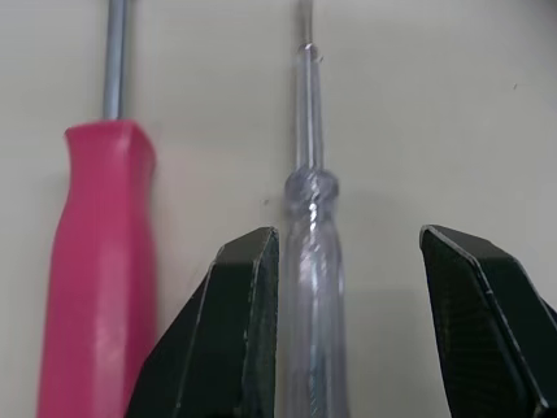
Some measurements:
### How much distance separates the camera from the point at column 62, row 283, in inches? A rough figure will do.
4 inches

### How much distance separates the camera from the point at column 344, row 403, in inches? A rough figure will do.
4 inches

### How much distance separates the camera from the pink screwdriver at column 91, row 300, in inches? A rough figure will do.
4 inches

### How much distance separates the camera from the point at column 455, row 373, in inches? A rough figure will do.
3 inches

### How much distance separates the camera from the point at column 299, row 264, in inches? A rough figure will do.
4 inches

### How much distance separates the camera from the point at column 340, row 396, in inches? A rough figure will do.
4 inches

